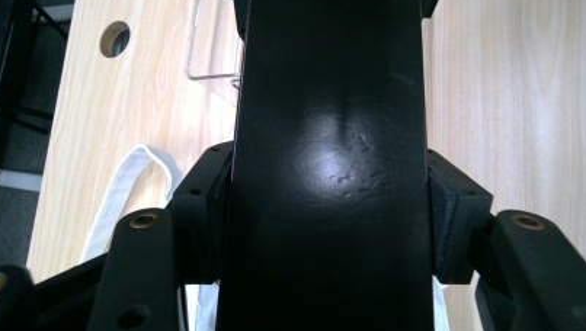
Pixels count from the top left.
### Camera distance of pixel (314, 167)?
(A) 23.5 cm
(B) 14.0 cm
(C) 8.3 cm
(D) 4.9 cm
(C) 8.3 cm

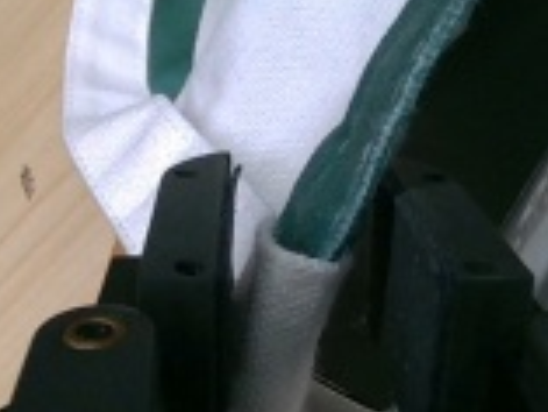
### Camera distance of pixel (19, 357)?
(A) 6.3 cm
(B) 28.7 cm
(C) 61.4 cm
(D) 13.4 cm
(B) 28.7 cm

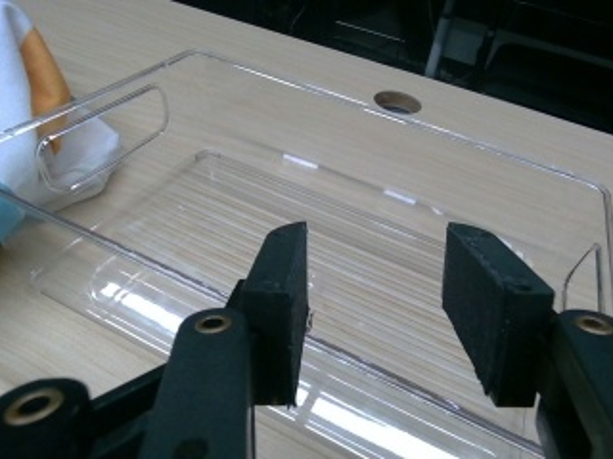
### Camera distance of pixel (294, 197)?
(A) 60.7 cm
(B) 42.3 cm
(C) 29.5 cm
(C) 29.5 cm

